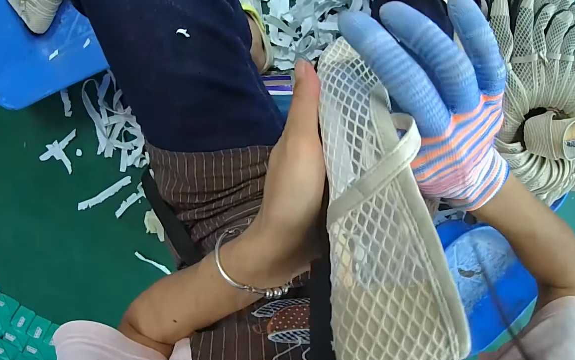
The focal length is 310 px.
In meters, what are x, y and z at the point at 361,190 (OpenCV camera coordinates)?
(0.033, 0.004, 0.135)

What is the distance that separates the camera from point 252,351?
194 mm

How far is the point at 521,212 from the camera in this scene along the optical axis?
19.9 cm

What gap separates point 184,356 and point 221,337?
1.31 inches

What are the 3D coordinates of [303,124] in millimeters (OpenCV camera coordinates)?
(9, -30, 161)

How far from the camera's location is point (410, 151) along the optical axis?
12.8cm

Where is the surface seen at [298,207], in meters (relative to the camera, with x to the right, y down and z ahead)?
(0.005, 0.014, 0.153)

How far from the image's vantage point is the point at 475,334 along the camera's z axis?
3.573 ft

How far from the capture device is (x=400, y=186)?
127mm

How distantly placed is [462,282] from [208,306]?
3.358 feet

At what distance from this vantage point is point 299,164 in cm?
15.4

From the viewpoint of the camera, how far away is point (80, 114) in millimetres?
645

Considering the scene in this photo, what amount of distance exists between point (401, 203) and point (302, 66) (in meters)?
0.099

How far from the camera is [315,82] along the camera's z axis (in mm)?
171

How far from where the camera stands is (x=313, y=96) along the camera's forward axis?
168 millimetres
